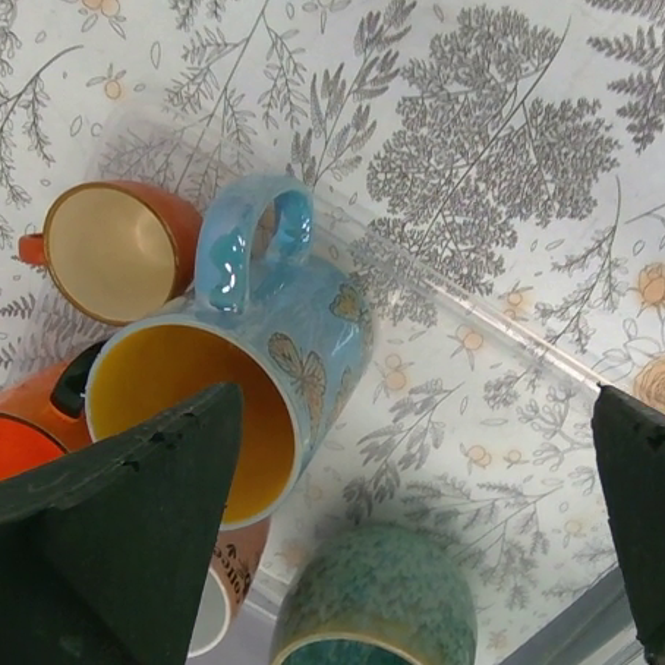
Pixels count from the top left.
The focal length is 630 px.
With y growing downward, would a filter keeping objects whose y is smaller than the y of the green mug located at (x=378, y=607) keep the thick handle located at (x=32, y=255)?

yes

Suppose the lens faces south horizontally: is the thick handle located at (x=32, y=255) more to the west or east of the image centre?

east

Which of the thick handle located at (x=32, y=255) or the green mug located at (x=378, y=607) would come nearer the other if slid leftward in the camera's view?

the green mug

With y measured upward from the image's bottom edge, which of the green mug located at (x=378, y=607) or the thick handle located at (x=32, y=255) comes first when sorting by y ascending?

the green mug

